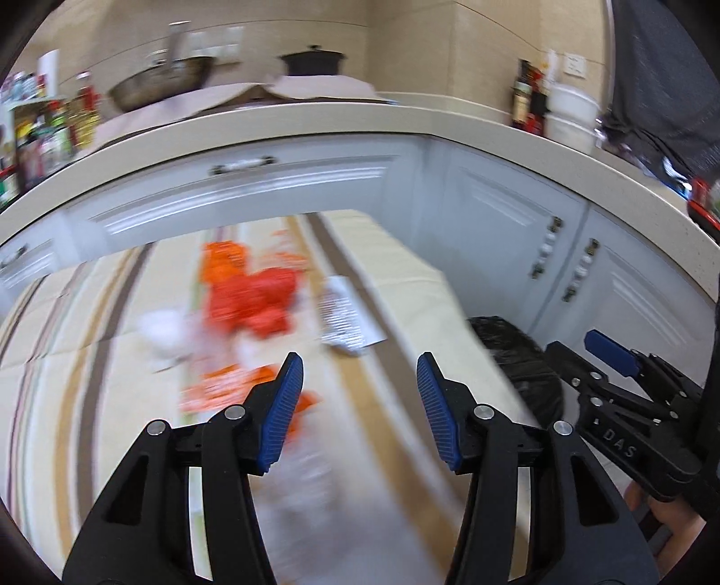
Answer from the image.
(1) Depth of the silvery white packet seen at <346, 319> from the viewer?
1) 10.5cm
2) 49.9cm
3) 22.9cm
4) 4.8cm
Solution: 3)
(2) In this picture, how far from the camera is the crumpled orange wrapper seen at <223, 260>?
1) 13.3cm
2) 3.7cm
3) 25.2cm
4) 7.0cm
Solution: 3)
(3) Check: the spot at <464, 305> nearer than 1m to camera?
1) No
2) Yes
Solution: 2)
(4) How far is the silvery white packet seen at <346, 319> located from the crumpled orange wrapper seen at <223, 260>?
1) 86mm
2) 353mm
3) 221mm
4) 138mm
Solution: 4)
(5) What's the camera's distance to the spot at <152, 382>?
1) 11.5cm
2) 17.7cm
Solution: 2)
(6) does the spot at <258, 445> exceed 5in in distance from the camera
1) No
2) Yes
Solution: 1)
